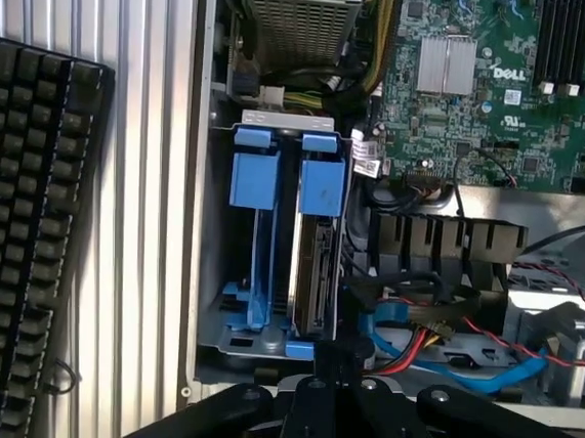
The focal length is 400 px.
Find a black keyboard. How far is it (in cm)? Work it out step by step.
Pixel: (26, 223)
Endpoints: (44, 51), (44, 389)
Size in pixels = 389 − 51 = 338 px
Real size ≈ 28.9 cm
Depth = focal length × real size ÷ size in pixels = 400 × 28.9 ÷ 338 = 34.2 cm
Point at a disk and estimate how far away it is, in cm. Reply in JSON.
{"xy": [318, 254], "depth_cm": 20.4}
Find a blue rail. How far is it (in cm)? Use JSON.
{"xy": [255, 202], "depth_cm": 19.5}
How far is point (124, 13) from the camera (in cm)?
33.5
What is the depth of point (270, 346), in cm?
21.1
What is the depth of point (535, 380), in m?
0.220
